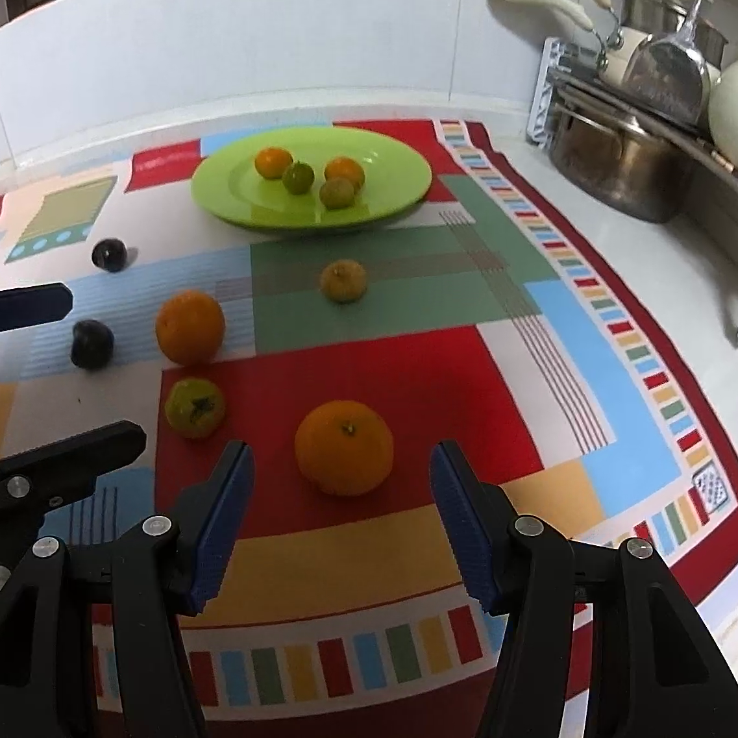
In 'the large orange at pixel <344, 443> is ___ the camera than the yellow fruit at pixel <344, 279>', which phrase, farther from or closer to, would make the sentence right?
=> Closer to.
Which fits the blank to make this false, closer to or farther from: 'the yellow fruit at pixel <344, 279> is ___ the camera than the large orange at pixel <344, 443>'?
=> Closer to.
